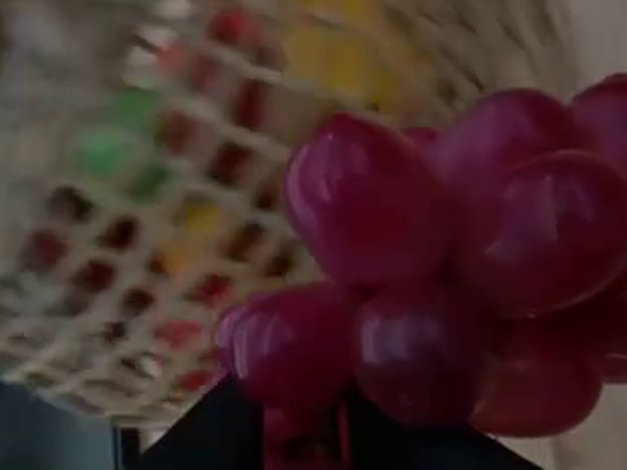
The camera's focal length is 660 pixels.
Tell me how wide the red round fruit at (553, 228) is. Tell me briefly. Approximately 0.022 metres.
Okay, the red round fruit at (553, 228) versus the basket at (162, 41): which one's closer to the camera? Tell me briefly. The red round fruit, it seems.
